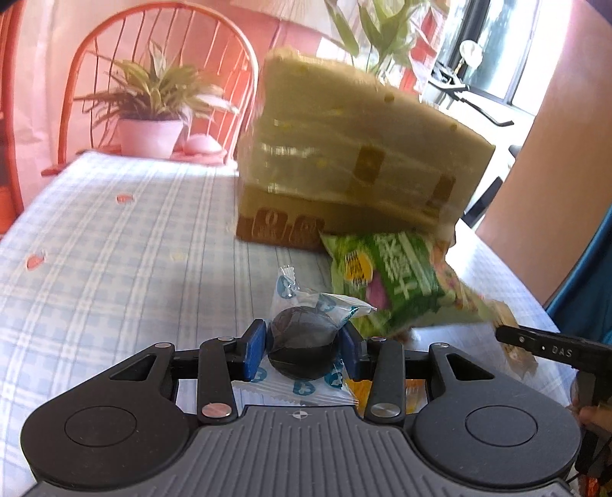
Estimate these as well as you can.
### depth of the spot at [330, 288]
322mm

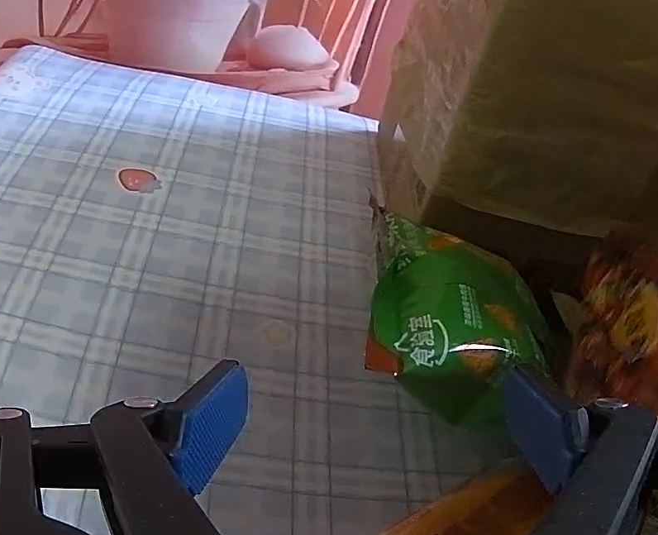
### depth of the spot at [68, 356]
275mm

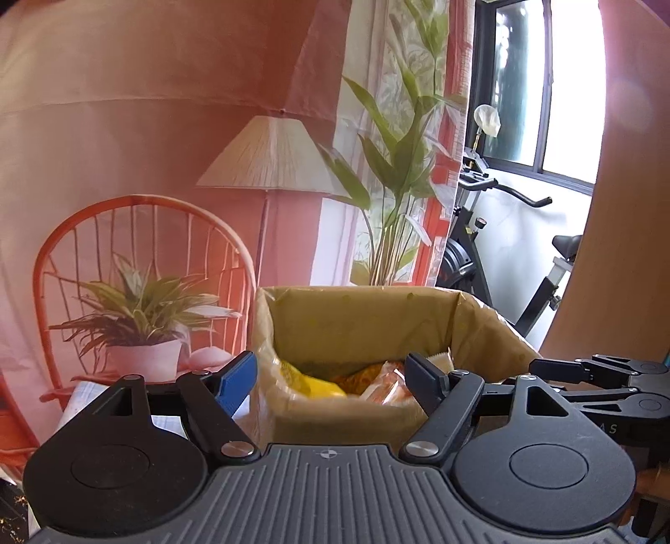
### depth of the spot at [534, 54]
1136mm

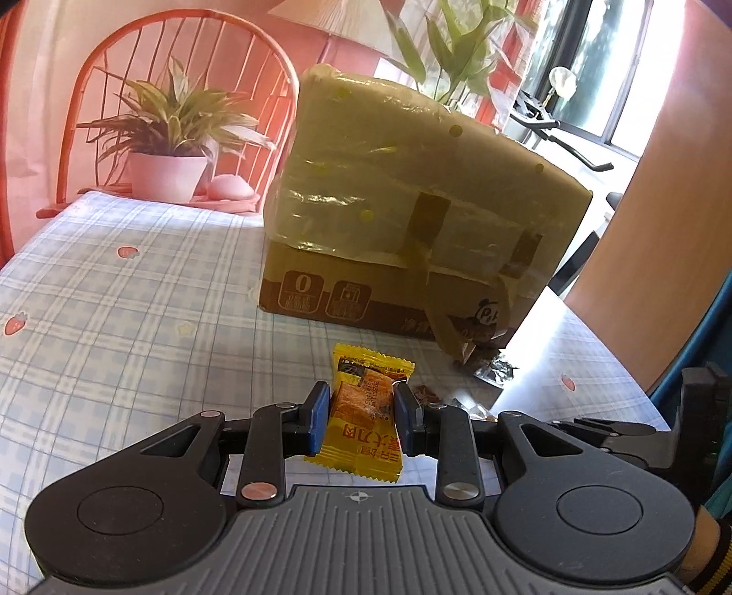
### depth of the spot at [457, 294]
321mm

